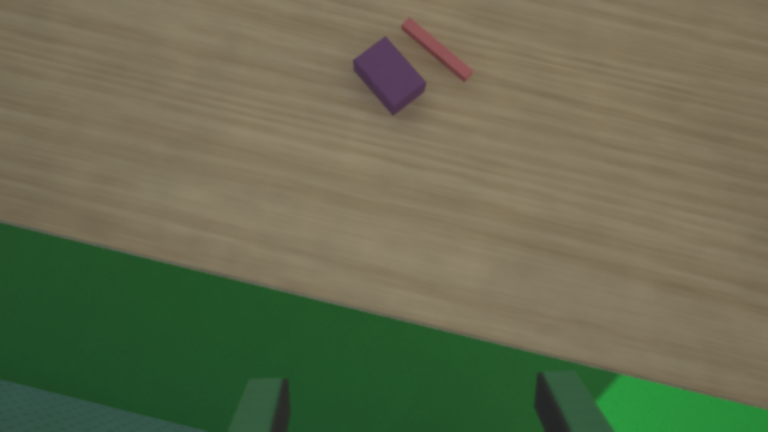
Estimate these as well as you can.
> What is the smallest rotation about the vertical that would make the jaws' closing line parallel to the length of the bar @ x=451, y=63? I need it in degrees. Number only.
44
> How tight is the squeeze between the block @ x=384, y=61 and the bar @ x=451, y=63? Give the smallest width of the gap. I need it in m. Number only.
0.02
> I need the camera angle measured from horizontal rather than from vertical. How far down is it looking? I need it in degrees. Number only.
79
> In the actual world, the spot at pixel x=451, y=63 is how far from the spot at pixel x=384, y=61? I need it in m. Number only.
0.05
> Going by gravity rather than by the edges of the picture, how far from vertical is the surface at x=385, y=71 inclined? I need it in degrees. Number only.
90
